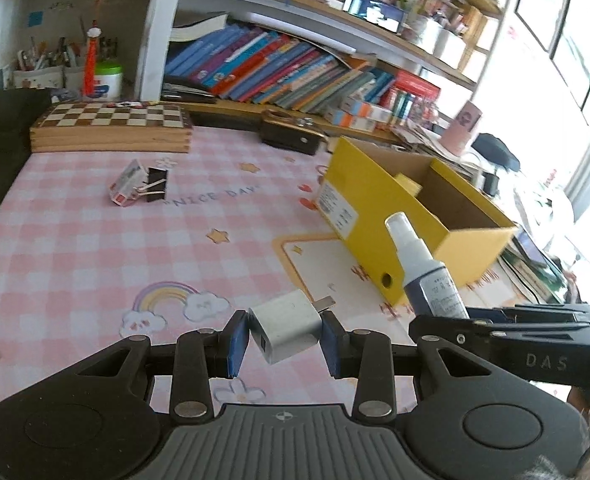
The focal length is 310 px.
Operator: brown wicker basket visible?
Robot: no
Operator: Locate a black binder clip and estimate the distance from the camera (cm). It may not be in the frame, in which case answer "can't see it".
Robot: <153, 185>, 36.2 cm
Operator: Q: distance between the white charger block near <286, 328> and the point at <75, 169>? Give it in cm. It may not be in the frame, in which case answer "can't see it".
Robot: 42.9 cm
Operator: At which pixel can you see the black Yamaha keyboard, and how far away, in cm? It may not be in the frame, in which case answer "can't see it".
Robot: can't see it
